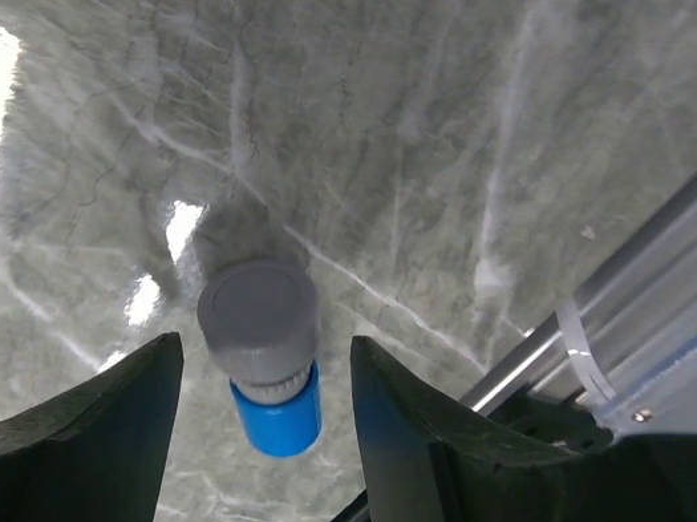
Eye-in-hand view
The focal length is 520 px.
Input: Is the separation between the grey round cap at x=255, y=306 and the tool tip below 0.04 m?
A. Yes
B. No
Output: A.
